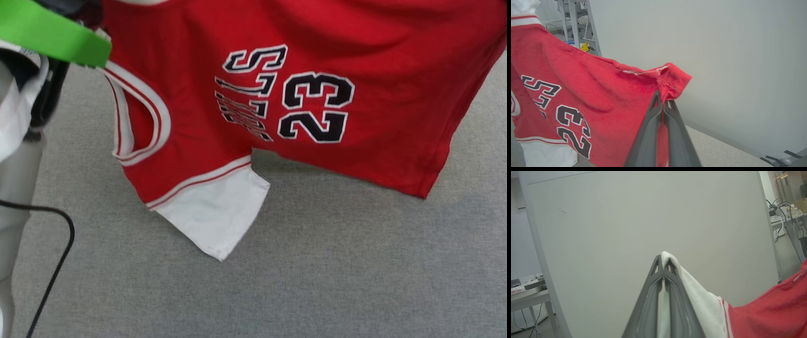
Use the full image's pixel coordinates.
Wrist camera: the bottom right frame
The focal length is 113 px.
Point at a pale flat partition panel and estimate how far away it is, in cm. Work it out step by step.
Location: (649, 217)
Edges: (538, 254), (774, 254)
Size in pixels = 774 − 538 = 236 px
True size ≈ 123.7 cm
Distance from the camera = focal length × true size / size in pixels = 113 × 123.7 / 236 = 59.2 cm
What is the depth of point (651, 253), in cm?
53.7
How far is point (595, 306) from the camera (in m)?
0.495
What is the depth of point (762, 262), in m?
0.640
